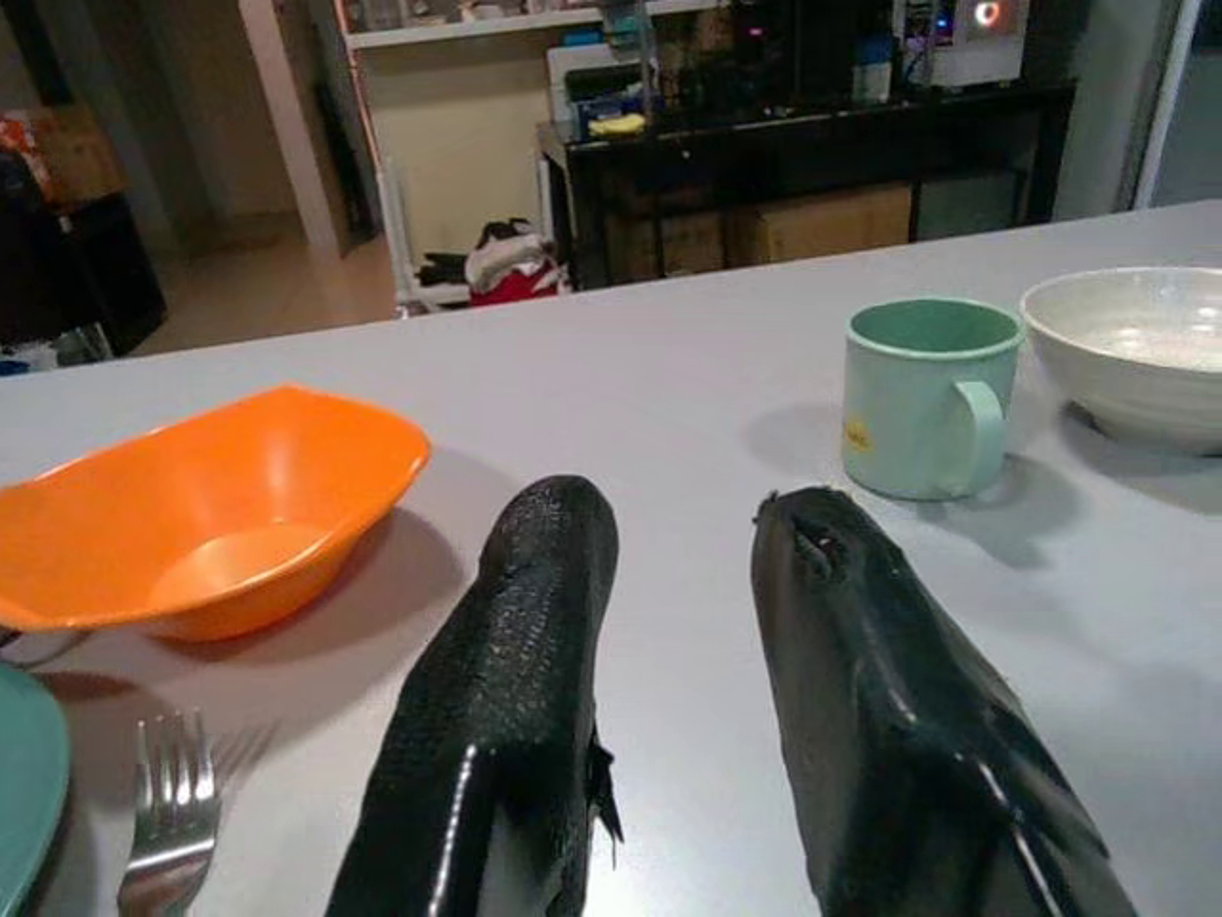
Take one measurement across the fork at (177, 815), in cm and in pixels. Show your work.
True size ≈ 2.8 cm
Edge pixels: (137, 811), (220, 821)
Apparent size = sqrt((220 - 137)^2 + (821 - 811)^2) = 84 px
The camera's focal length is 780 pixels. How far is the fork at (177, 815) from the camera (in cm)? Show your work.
Distance = focal length * true size / apparent size = 780 * 2.8 / 84 = 26.0 cm
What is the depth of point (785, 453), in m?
0.42
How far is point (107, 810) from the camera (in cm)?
25.4
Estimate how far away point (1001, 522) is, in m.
0.35
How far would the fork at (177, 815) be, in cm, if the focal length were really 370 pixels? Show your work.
Distance = focal length * true size / apparent size = 370 * 2.8 / 84 = 12.3 cm
